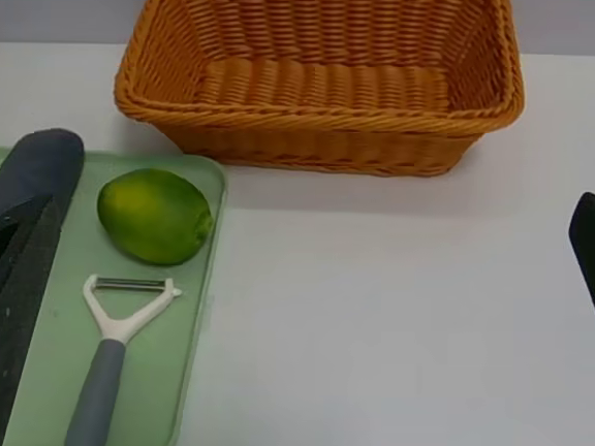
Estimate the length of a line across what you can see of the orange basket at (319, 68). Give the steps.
True span ~ 28.8 cm
Edge pixels: (120, 67), (520, 72)
Apparent span = sqrt((520 - 120)**2 + (72 - 67)**2) = 400 px
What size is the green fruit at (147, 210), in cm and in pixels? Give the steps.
True span ~ 7.9 cm
Edge pixels: (106, 183), (201, 246)
Apparent span = sqrt((201 - 106)**2 + (246 - 183)**2) = 114 px
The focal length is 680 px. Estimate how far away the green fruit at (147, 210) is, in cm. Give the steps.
Distance from the camera = focal length * true span / apparent span = 680 * 7.9 / 114 = 47.1 cm
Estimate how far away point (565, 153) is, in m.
0.56
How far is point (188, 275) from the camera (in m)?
0.49
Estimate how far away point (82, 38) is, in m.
0.68
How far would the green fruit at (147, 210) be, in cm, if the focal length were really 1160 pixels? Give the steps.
Distance from the camera = focal length * true span / apparent span = 1160 * 7.9 / 114 = 80.4 cm
